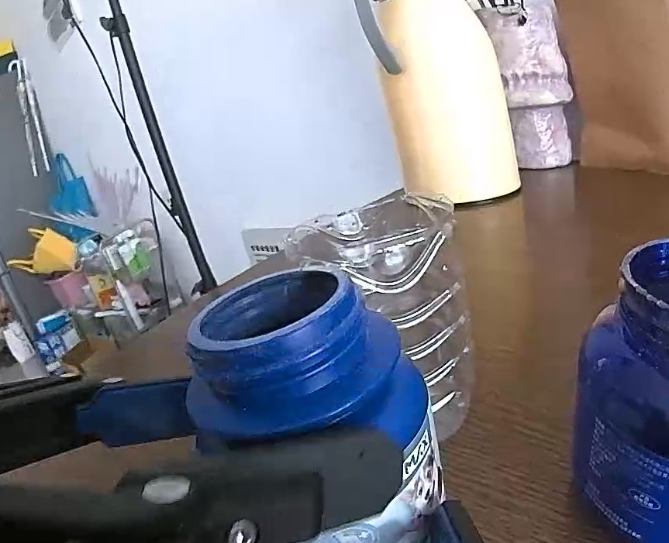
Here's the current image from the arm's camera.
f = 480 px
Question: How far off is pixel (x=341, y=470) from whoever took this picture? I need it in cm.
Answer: It's about 7.8 cm away.

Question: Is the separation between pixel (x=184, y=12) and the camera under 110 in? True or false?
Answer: true

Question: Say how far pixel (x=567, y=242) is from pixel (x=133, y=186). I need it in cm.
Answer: The distance is about 170.2 cm.

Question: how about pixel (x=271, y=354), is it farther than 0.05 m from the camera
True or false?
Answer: true

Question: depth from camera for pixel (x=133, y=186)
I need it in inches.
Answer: Roughly 68.0 in from the viewpoint.

